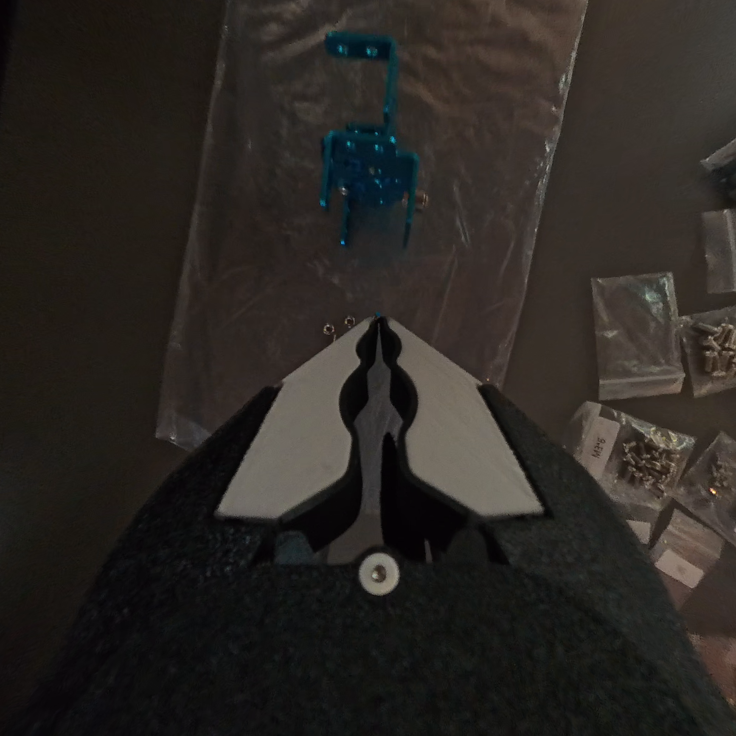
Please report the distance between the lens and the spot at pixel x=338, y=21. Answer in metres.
approx. 0.167 m
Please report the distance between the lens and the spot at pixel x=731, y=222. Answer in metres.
approx. 0.152 m
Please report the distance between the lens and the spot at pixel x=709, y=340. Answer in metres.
approx. 0.156 m
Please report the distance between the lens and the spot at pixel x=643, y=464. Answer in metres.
approx. 0.165 m
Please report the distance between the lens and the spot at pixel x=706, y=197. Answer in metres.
approx. 0.154 m
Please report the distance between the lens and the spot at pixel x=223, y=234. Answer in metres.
approx. 0.181 m
